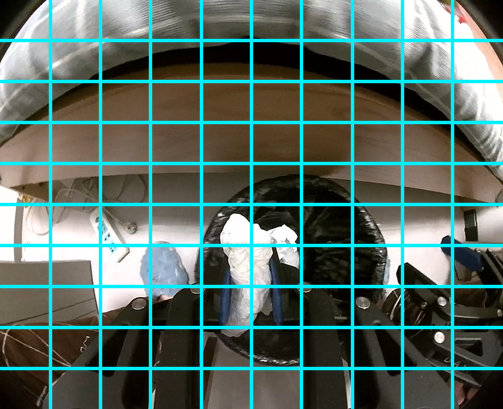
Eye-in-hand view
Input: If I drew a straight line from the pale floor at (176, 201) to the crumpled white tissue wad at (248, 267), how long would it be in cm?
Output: ~44.7 cm
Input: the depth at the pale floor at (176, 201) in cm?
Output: ~49.4 cm
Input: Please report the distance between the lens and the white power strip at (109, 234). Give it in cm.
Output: ~43.4 cm
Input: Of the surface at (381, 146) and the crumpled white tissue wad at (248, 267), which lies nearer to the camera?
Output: the crumpled white tissue wad at (248, 267)
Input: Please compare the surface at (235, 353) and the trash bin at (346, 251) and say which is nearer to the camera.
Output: the trash bin at (346, 251)
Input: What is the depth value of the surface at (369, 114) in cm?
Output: ~11.6 cm
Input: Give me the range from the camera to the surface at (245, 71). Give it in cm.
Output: ~9.2 cm
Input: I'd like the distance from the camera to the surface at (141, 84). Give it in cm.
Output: ~9.0 cm
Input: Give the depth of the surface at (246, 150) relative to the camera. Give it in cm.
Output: ~19.5 cm
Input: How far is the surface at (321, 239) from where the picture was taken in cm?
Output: ~37.4 cm
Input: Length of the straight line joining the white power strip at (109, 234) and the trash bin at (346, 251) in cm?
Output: ~57.8 cm
